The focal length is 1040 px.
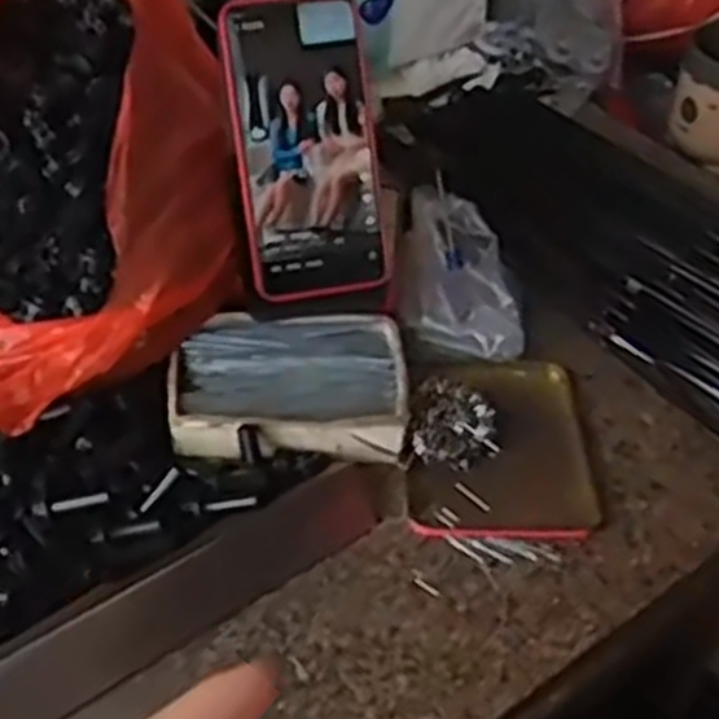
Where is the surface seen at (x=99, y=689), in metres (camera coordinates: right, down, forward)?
(-0.119, 0.151, 0.478)

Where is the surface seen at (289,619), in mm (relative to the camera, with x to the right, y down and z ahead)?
(-34, 126, 508)

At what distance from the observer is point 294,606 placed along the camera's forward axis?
514mm

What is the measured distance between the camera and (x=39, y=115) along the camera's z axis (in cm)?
56.6

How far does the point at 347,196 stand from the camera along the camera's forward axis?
1.897ft

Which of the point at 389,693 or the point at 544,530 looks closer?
the point at 389,693

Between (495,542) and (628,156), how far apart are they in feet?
1.152

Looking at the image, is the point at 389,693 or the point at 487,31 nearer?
the point at 389,693

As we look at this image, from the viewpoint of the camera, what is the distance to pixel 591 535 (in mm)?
557

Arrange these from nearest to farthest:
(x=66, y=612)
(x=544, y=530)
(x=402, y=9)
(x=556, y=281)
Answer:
(x=66, y=612) → (x=544, y=530) → (x=556, y=281) → (x=402, y=9)

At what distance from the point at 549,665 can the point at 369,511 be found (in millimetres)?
118

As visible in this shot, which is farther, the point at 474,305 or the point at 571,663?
the point at 474,305

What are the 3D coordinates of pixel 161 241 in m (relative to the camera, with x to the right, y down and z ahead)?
(-0.102, -0.061, 0.528)

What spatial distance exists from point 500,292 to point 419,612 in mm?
214

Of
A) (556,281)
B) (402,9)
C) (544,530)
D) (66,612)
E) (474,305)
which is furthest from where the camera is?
(402,9)

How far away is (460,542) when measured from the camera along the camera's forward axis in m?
0.546

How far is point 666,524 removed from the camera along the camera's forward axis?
1.845 feet

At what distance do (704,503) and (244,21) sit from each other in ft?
1.186

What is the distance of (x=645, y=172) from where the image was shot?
756mm

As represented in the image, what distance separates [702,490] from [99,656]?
0.332m

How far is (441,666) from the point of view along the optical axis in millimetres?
497

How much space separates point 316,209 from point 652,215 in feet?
0.826

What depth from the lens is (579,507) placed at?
56.4 cm
